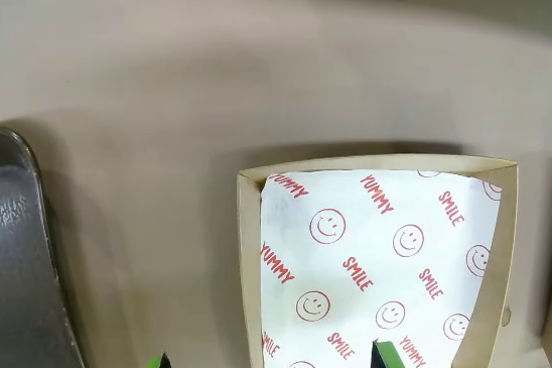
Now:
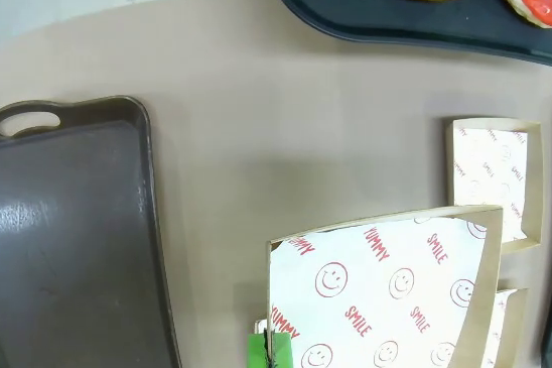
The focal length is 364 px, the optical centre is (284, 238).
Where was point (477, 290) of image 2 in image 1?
moved
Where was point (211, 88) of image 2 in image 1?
[162, 94]
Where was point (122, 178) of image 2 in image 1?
[22, 269]
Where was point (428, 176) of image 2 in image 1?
[539, 254]
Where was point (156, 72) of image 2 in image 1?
[60, 68]
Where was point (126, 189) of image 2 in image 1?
[31, 286]
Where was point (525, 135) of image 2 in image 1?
out of view
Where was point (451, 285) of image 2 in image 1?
moved
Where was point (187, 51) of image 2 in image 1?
[117, 23]
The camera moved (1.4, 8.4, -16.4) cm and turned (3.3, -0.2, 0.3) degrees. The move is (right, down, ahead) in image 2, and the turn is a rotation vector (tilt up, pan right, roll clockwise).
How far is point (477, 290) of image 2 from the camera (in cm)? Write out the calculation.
Same point in image 1: it moved, so can't triangulate
Estimated depth ≈ 17.2 cm
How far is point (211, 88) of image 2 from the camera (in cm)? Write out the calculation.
Same point in image 1: (162, 94)
Lens distortion: too large to triangulate
Estimated depth ≈ 31.6 cm
